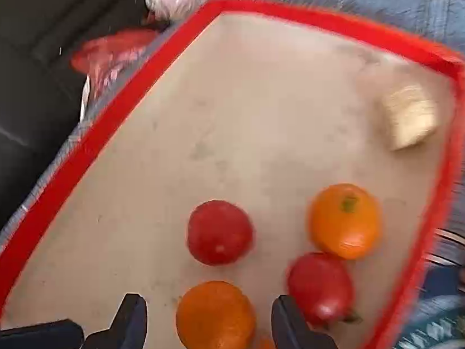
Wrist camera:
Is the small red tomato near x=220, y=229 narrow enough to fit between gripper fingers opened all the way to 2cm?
nope
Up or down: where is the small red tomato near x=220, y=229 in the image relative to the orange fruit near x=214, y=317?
up
